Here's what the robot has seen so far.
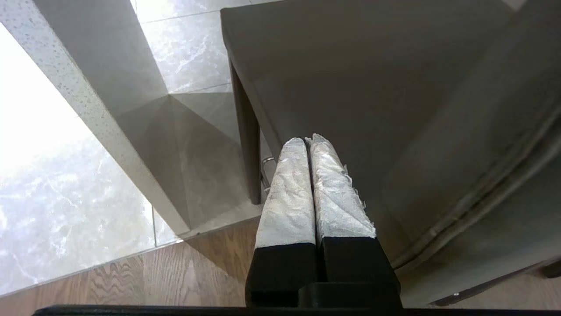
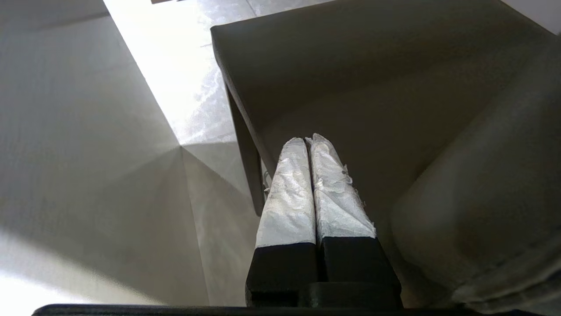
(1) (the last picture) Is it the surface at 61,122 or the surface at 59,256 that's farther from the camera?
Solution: surface at 61,122
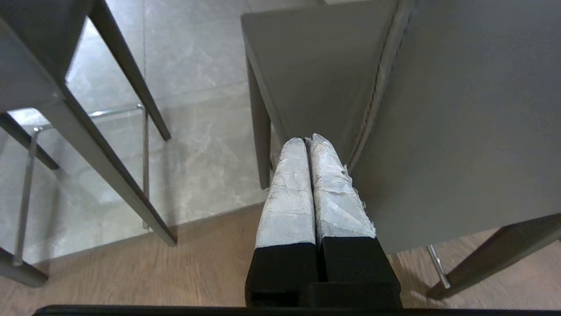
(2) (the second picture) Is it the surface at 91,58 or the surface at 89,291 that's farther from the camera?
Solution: surface at 91,58
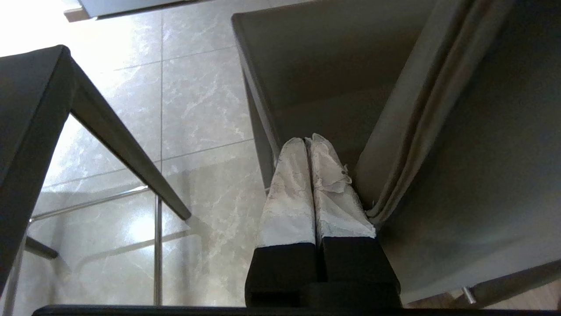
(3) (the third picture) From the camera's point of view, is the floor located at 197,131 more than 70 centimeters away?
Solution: yep
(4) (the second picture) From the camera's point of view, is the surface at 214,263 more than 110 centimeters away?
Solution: nope
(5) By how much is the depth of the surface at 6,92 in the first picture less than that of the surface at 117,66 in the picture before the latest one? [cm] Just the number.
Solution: 21.6
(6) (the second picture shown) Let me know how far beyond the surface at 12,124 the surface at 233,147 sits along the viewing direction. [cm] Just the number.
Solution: 77.9
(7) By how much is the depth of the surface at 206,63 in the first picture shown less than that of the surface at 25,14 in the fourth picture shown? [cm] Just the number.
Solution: 39.5
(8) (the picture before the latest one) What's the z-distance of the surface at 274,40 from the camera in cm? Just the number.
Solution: 41.0
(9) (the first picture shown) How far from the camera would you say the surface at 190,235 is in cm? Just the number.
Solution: 80.1
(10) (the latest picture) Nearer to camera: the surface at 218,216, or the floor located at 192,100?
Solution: surface at 218,216
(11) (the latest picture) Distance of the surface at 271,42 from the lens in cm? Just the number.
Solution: 40.2
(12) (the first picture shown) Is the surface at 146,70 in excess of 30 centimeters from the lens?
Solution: yep
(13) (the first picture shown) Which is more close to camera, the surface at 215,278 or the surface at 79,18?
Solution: surface at 79,18
